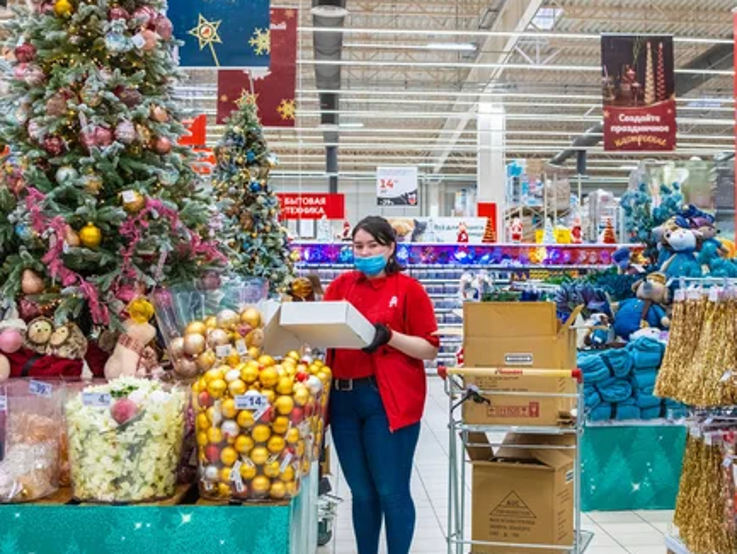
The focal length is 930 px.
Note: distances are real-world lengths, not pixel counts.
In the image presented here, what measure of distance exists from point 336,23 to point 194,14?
32.2 ft

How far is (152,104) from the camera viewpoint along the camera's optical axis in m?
3.68

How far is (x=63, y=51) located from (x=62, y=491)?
1687 mm

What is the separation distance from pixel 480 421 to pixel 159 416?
1635 mm

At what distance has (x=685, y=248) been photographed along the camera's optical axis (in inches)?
228

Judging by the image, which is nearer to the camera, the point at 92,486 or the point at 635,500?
the point at 92,486

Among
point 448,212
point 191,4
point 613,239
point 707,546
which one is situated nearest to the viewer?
point 707,546

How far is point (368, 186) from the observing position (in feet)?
123

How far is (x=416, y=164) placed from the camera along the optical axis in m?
33.9

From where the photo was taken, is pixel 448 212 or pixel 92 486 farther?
pixel 448 212

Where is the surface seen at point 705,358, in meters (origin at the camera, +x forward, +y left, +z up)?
(4.34, -1.59, -0.38)

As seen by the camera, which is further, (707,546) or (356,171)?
(356,171)

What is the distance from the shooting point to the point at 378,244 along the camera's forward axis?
396 centimetres

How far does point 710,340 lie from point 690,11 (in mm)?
13962

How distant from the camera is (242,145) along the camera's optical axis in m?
8.55

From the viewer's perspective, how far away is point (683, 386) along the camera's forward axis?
14.5 feet

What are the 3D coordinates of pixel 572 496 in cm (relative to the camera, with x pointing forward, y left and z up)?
(430, -94, -101)

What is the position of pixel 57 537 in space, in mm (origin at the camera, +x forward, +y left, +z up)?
(2717, 890, -744)

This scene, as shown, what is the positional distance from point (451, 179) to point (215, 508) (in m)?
34.0

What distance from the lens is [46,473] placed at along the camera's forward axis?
9.28 ft

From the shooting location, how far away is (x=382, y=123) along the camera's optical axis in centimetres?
2655

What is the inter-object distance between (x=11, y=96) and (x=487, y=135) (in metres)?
17.0

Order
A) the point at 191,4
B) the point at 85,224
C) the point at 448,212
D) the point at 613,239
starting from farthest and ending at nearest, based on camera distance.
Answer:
the point at 448,212
the point at 613,239
the point at 191,4
the point at 85,224
